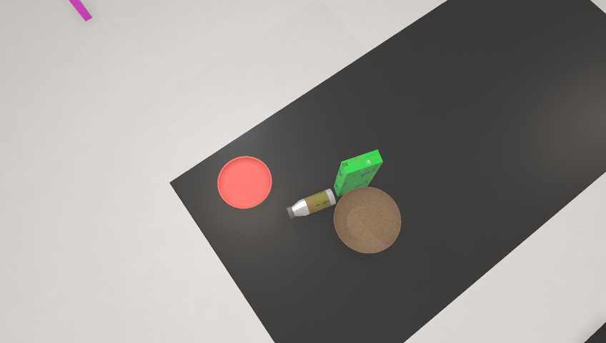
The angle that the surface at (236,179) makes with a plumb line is 90 deg.
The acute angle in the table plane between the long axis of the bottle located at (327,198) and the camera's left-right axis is 22 deg.
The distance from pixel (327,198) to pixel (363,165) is 19.1 cm.
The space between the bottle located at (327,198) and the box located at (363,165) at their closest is 1.5 cm.
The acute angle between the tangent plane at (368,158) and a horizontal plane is 0 deg.
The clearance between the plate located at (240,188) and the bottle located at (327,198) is 6.4 cm.
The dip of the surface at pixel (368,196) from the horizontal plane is 44 deg.
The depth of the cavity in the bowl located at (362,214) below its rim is 4.4 cm.
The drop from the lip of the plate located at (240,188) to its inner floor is 0.8 cm.
